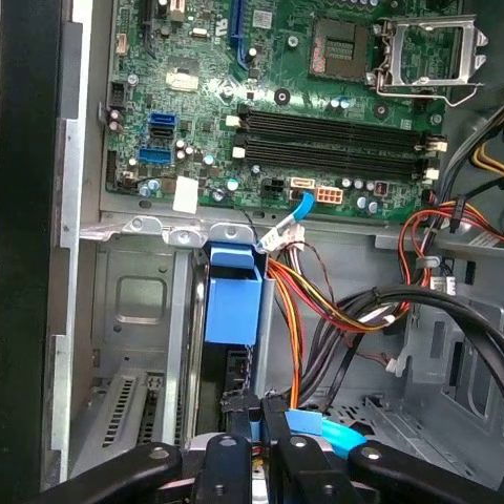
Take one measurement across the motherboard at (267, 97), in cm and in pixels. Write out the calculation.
Real span ~ 25.0 cm
Endpoints: (108, 84), (443, 112)
Span in pixels = sqrt((443 - 108)**2 + (112 - 84)**2) = 336 px
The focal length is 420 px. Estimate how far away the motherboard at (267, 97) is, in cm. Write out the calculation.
Depth = focal length * real span / span in pixels = 420 * 25.0 / 336 = 31.2 cm
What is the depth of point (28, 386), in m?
0.146
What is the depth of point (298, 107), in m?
0.305
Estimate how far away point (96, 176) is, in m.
0.280
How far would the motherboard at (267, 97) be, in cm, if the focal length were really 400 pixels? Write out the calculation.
Depth = focal length * real span / span in pixels = 400 * 25.0 / 336 = 29.8 cm
